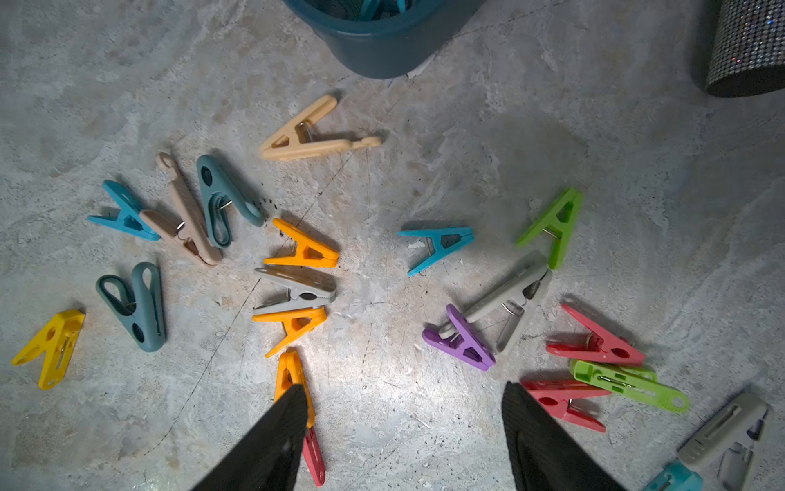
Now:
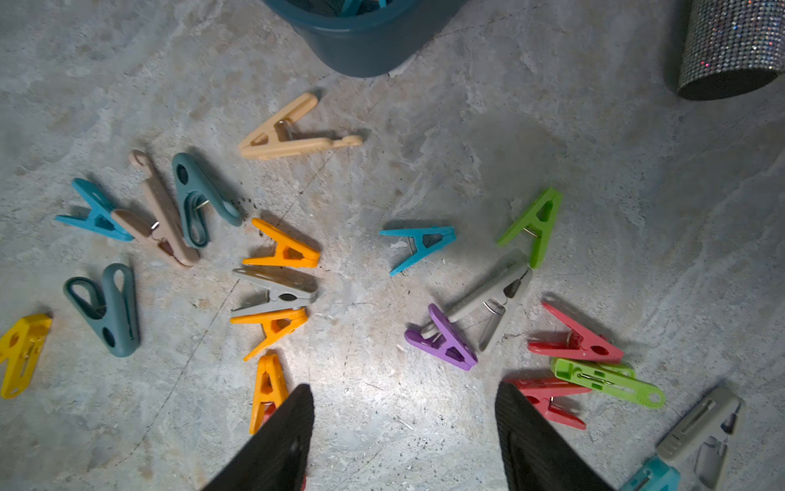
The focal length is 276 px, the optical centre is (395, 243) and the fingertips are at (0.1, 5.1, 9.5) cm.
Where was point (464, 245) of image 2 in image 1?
[482, 246]
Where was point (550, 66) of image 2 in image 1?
[572, 64]
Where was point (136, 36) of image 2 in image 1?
[161, 41]
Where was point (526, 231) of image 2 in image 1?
[546, 231]
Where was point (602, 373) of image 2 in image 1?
[623, 376]
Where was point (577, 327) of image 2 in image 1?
[597, 329]
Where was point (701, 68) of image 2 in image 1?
[732, 64]
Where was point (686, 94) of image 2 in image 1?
[715, 91]
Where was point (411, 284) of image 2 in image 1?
[429, 284]
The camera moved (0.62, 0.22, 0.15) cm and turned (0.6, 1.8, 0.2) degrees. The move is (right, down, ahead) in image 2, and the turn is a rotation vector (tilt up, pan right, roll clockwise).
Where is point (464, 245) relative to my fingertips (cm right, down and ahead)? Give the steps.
Match in image 1: (482, 246)
Lens distortion: small
Without the rotation = (482, 246) rotated by (-0.6, -1.8, -0.2) degrees = (473, 249)
Disparity in x = 473 - 464 = 9 px, too small to triangulate
Depth by eye ≈ 18.5 cm
Right of the camera = (x - centre x) * depth / focal length = (464 - 395) * 18.5 / 276 = 4.6 cm
Down from the camera = (y - centre y) * depth / focal length = (245 - 243) * 18.5 / 276 = 0.1 cm
From the fingertips = (right, down, depth) - fingertips = (4.6, 0.1, 18.5) - (0.1, 5.1, 9.5) = (4.5, -5.0, 9.0) cm
Would the fingertips close on that exact spot? no
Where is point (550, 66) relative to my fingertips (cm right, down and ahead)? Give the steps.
Match in image 1: (572, 64)
Lens distortion: small
Without the rotation = (572, 64) rotated by (-0.6, -1.8, -0.2) degrees = (558, 71)
Disparity in x = 558 - 550 = 8 px, too small to triangulate
Depth by eye ≈ 17.9 cm
Right of the camera ≈ 10.1 cm
Down from the camera ≈ -10.7 cm
From the fingertips = (right, down, depth) - fingertips = (10.1, -10.7, 17.9) - (0.1, 5.1, 9.5) = (10.0, -15.8, 8.4) cm
Would the fingertips close on that exact spot? no
